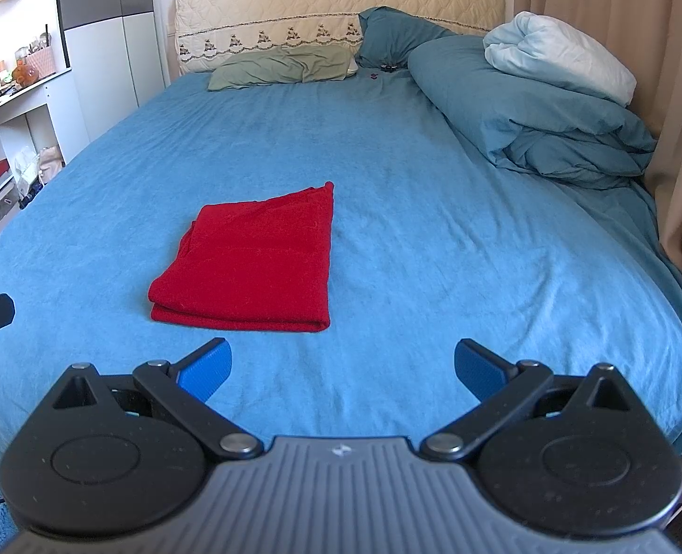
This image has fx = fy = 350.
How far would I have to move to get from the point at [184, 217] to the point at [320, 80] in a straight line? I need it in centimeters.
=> 101.0
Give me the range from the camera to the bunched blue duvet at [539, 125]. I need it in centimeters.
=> 63.7
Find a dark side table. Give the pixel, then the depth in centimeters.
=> No dark side table in this image.
